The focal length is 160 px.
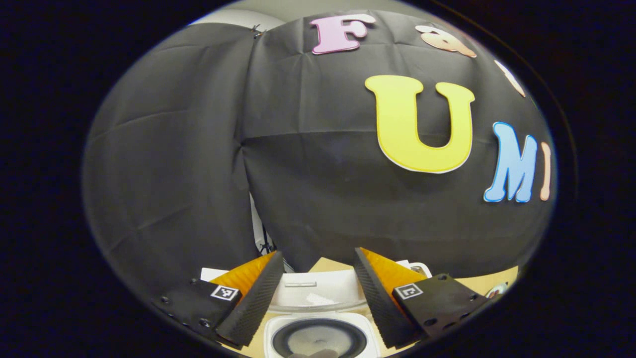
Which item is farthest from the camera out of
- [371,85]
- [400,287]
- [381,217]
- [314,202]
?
[314,202]

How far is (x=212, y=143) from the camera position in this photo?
0.492m

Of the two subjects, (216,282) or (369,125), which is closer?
(216,282)

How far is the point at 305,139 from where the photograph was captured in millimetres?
506

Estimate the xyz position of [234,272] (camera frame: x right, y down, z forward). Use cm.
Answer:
(-6.5, 8.0, 9.3)

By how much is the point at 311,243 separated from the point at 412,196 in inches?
18.66

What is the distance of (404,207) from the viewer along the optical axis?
0.454m

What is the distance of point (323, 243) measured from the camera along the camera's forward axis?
0.632m

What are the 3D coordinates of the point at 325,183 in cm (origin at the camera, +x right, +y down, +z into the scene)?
(2.7, 0.2, 53.1)

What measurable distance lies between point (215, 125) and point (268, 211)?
0.478 meters

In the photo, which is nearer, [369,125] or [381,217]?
[369,125]

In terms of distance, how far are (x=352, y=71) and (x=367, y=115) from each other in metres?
0.183

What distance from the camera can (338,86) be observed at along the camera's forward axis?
414 millimetres

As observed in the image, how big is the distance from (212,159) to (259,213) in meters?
0.356

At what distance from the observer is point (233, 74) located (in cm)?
46.0

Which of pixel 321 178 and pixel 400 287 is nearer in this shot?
pixel 400 287

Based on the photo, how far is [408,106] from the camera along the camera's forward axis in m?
0.347

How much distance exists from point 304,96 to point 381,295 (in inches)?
22.67

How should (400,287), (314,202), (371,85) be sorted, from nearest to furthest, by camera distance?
(400,287) → (371,85) → (314,202)

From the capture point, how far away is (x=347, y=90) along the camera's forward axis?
1.337 ft

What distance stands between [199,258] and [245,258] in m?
0.244

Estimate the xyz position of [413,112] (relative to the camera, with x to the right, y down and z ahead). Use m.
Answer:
(0.273, -0.226, 0.349)

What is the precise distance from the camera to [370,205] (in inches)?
19.65
